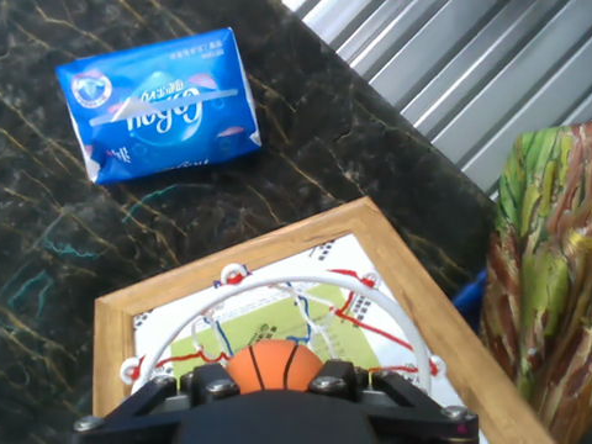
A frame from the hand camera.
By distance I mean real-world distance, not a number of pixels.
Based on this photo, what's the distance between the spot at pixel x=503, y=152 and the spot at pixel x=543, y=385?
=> 210 mm
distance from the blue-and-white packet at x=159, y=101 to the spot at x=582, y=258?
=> 354 mm
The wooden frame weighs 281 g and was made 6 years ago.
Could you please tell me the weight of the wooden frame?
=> 281 g.
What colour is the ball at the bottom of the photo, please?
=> Orange with dark lines.
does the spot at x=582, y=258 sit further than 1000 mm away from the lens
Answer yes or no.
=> No
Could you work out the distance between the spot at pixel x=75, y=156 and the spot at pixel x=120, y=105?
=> 80 mm
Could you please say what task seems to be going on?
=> Possibly putting a ball through a hoop.
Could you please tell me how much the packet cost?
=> Sorry, I can't tell from the photo.
